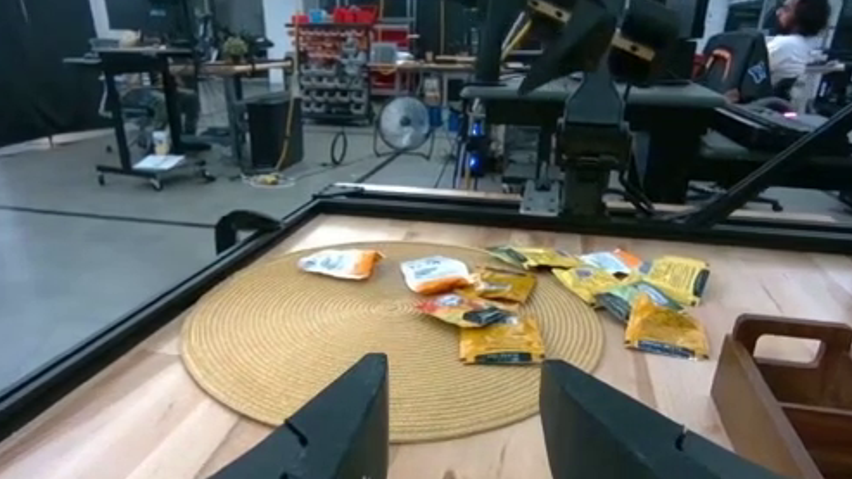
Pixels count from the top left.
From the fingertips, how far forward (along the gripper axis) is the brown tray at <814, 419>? 17.2 cm.
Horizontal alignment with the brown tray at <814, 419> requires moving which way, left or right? Right.
